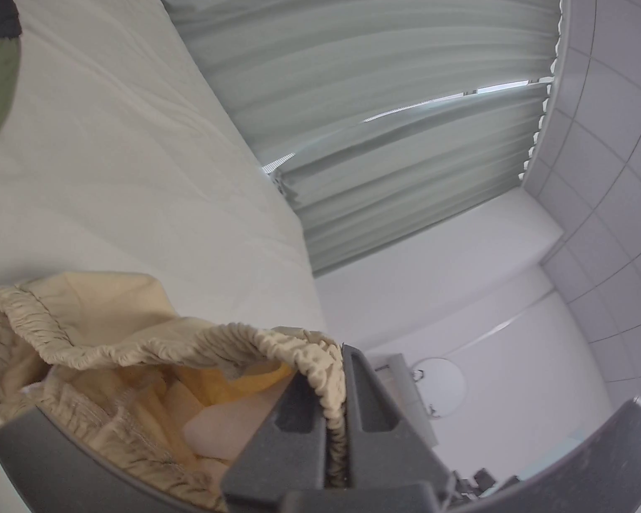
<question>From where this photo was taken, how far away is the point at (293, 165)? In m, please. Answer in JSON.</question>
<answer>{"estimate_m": 1.294}</answer>
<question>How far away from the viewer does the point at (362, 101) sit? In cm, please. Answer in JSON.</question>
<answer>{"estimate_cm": 101.3}</answer>
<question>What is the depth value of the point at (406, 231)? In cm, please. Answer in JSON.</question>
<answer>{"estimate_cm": 209.5}</answer>
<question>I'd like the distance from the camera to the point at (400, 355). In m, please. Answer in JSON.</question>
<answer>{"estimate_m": 1.990}</answer>
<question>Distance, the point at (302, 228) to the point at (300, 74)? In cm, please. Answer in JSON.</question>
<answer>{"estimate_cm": 108.3}</answer>
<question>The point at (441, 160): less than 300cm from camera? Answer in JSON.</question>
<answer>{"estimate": true}</answer>
